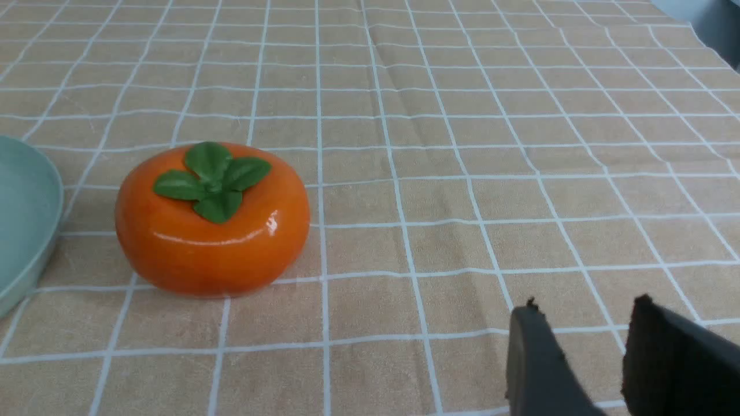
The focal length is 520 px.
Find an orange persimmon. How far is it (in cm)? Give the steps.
Position in the image: (211, 231)
Edges: (116, 210), (309, 229)
Size in the image = √((309 - 116)² + (229 - 210)²) = 194 px
Actual size ≈ 8.7 cm
Distance from the camera = focal length × actual size / size in the image = 520 × 8.7 / 194 = 23.3 cm
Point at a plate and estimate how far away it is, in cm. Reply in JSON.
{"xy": [29, 196], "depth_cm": 30.2}
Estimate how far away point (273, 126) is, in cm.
38.0
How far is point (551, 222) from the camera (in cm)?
31.9
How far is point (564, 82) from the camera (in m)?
0.448
